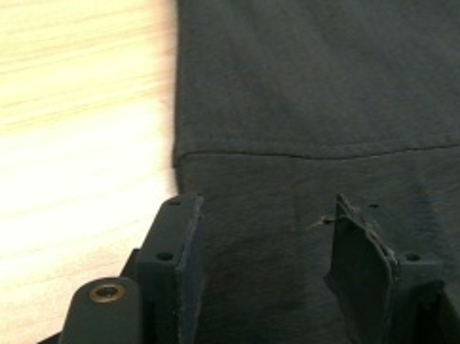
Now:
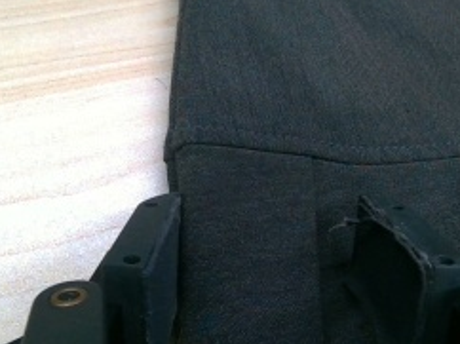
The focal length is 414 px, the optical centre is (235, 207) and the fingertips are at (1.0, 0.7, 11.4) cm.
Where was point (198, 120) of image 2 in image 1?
[197, 133]
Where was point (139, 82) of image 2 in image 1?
[148, 104]
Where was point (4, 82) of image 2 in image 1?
[40, 110]
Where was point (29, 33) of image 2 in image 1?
[56, 69]
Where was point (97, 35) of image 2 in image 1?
[111, 67]
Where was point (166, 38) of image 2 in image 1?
[167, 66]
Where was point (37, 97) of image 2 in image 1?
[67, 121]
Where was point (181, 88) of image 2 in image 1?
[183, 108]
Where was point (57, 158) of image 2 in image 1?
[88, 169]
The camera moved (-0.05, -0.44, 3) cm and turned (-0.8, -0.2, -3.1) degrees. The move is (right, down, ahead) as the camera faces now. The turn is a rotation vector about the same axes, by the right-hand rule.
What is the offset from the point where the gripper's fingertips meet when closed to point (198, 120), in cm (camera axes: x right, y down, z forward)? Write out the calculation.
Match in image 1: (197, 133)
Lens distortion: small
With the camera's turn undone = (197, 133) rotated by (0.8, 0.2, 3.1) degrees = (203, 125)
Shift in x = 203 - 198 = 5 px, too small to triangulate
Depth by eye ≈ 10.7 cm
Right of the camera = (x - centre x) · depth / focal length = (198 - 235) · 10.7 / 414 = -1.0 cm
Down from the camera = (y - centre y) · depth / focal length = (120 - 207) · 10.7 / 414 = -2.2 cm
From the fingertips = (right, down, depth) - fingertips = (-1.0, -2.2, 10.7) - (1.0, 0.7, 11.4) = (-2.0, -2.9, -0.7) cm
Would the fingertips close on that exact spot? no
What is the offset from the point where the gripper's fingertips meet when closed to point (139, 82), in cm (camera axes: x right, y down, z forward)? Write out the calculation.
Match in image 1: (148, 104)
Lens distortion: small
With the camera's turn undone = (148, 104) rotated by (0.8, 0.2, 3.1) degrees = (155, 93)
Shift in x = 155 - 139 = 16 px
Pixels from centre = 155 - 235 = -80 px
Depth = (focal length · move right - pixels from centre · move ahead) / shift = (414 · (-0.05) - (-80) · 3) / 16 = (-20.7 - (-240)) / 16 = 219.3 / 16 = 13.7 cm
Right of the camera = (x - centre x) · depth / focal length = (139 - 235) · 13.7 / 414 = -3.2 cm
Down from the camera = (y - centre y) · depth / focal length = (82 - 207) · 13.7 / 414 = -4.1 cm
From the fingertips = (right, down, depth) - fingertips = (-3.2, -4.1, 13.7) - (1.0, 0.7, 11.4) = (-4.2, -4.8, 2.3) cm
Would the fingertips close on that exact spot? no
